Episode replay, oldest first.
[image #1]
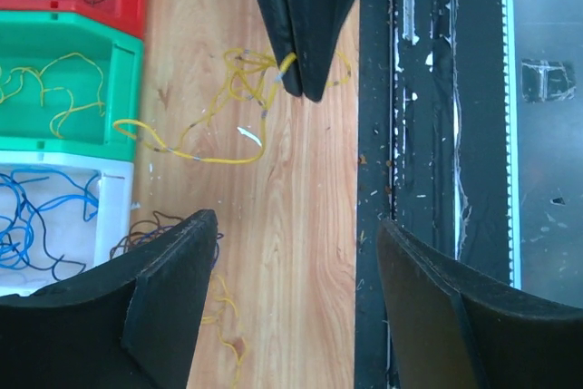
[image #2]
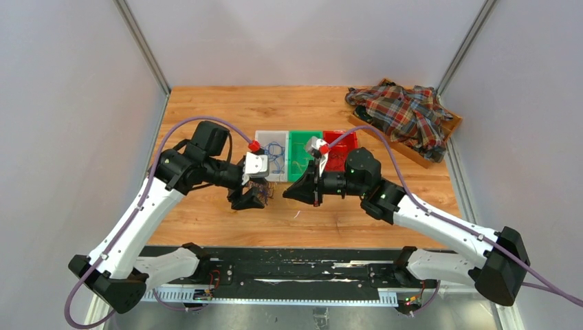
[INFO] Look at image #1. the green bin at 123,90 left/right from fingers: 0.17 m left
